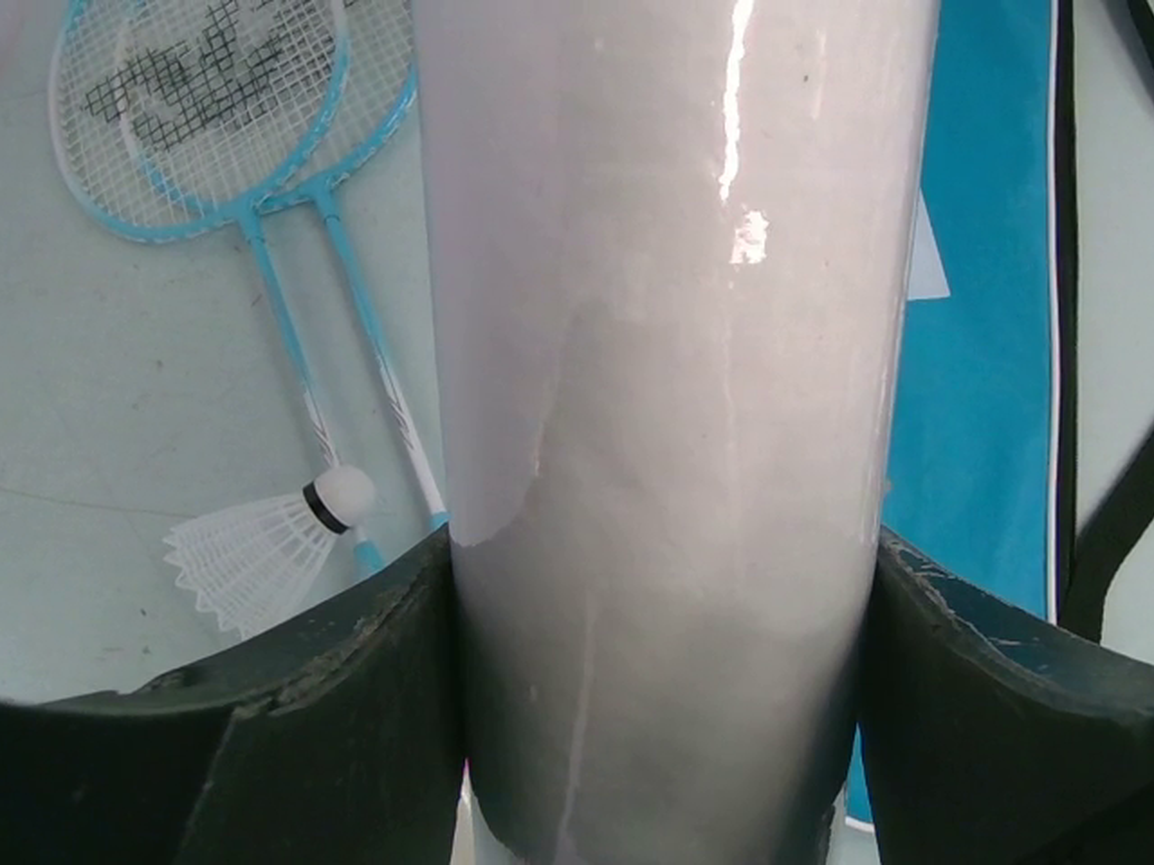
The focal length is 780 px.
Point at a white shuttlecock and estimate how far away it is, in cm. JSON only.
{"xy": [247, 554], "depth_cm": 32.0}
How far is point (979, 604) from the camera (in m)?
0.10
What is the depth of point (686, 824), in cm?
9.8
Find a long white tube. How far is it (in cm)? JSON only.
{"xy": [673, 143], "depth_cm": 7.8}
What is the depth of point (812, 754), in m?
0.10
